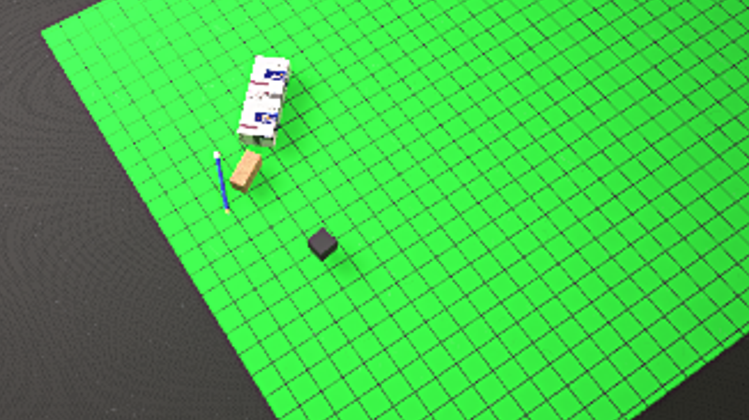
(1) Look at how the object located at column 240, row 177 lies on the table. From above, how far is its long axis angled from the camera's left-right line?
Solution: 67°
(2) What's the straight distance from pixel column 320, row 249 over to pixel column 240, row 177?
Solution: 0.187 meters
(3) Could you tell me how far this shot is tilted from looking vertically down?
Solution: 25°
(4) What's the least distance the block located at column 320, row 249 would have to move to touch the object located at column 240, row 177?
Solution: 0.144 meters
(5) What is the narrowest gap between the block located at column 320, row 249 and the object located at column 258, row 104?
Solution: 0.185 meters
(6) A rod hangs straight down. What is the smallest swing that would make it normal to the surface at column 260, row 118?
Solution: 0°
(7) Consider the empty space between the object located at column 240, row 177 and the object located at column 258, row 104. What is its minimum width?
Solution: 0.026 meters
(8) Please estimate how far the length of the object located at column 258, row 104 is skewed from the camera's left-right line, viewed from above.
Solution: 82°
